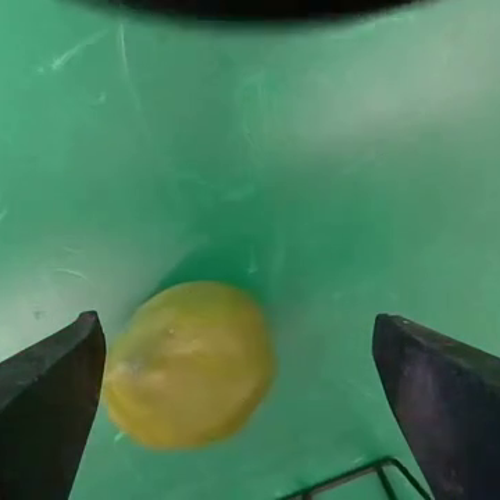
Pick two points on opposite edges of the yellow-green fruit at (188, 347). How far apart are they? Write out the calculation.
Actual size ~ 4.5 cm
Edge pixels: (188, 284), (188, 446)
Size in pixels = 446 - 284 = 162 px
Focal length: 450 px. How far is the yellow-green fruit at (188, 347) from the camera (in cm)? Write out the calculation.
Distance from the camera = focal length * actual size / size in pixels = 450 * 4.5 / 162 = 12.5 cm
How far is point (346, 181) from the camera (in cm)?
13.8
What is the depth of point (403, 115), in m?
0.131
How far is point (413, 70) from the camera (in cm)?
12.8
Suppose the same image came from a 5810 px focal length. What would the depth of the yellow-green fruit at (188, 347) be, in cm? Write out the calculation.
Distance from the camera = focal length * actual size / size in pixels = 5810 * 4.5 / 162 = 161.4 cm
